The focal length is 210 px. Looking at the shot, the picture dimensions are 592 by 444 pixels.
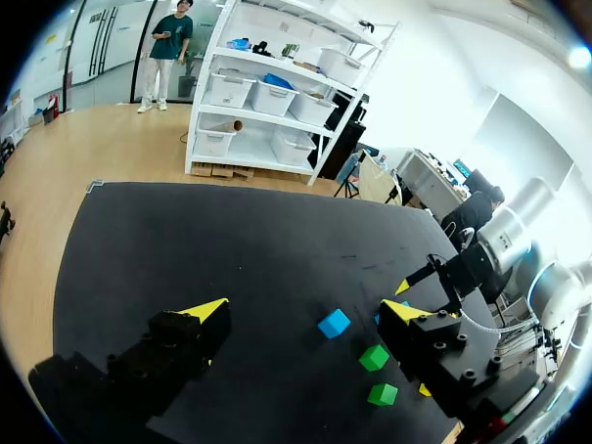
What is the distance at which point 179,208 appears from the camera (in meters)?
0.326

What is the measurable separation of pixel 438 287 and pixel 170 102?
12.055 feet

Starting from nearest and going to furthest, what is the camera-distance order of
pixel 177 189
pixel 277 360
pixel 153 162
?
pixel 277 360 < pixel 177 189 < pixel 153 162

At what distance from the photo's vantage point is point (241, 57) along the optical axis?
0.964 m

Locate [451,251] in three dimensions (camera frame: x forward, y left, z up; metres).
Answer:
(0.658, -0.631, -0.118)

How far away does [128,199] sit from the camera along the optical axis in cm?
28.6

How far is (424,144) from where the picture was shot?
2.601 m

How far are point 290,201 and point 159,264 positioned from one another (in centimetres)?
30.1

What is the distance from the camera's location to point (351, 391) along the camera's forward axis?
8.54 inches

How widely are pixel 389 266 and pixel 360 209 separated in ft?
0.611

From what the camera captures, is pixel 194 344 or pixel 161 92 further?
pixel 161 92

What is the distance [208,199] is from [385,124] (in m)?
2.594

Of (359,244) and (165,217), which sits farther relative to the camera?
(359,244)

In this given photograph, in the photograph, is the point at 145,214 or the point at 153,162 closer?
the point at 145,214

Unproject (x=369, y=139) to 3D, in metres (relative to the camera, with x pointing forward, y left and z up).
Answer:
(2.386, -0.934, 1.072)

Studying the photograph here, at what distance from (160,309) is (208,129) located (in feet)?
4.736

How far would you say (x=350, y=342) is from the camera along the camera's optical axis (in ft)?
0.910

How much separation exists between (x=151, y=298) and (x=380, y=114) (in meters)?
2.695

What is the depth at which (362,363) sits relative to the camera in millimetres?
253

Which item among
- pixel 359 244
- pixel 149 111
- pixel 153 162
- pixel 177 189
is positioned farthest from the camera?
pixel 149 111

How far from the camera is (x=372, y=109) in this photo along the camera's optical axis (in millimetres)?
2065

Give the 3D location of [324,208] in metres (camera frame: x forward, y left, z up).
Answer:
(0.492, -0.068, 0.032)

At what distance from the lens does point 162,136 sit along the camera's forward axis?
1.710 m
